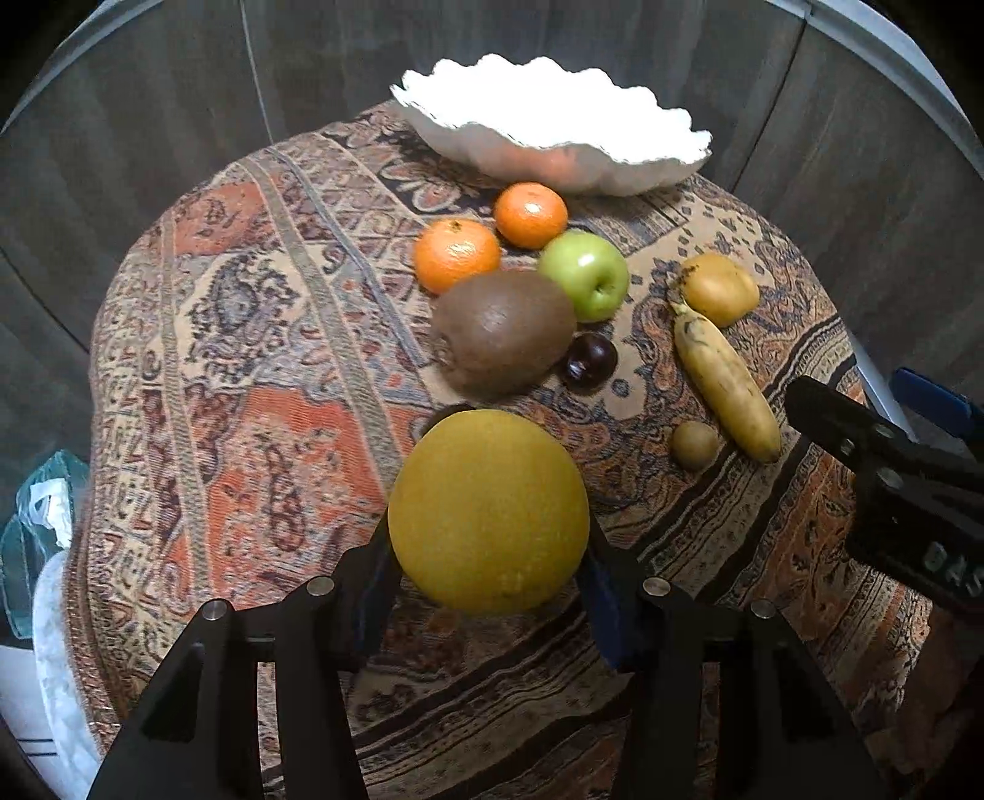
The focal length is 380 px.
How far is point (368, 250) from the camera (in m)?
0.215
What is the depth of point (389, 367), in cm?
17.8
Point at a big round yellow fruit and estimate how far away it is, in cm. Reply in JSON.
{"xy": [488, 511], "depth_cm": 8.1}
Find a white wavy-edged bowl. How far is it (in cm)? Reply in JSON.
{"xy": [615, 165], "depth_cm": 19.2}
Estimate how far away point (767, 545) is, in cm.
14.7
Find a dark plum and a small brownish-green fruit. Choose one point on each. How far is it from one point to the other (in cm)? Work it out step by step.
Dark plum: at (590, 362), depth ≈ 16.4 cm
Small brownish-green fruit: at (693, 444), depth ≈ 15.4 cm
Gap in the image plane ≈ 6.0 cm
Depth gap = 16.4 − 15.4 = 1.0 cm
Straight-line distance = √(gap in the image plane² + depth gap²) = √(6.0² + 1.0²) = 6.1 cm
